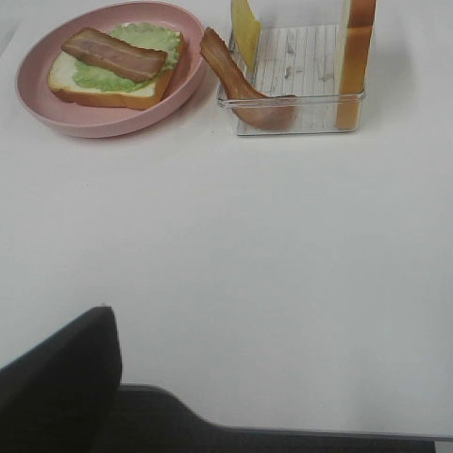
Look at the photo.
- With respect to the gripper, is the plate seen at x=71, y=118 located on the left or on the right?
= left
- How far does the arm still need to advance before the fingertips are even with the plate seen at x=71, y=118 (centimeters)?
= 39.3
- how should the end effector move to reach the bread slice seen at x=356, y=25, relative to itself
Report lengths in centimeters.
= 5.8 right, 7.4 up, 28.1 forward
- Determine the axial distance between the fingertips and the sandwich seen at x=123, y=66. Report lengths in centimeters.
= 41.3
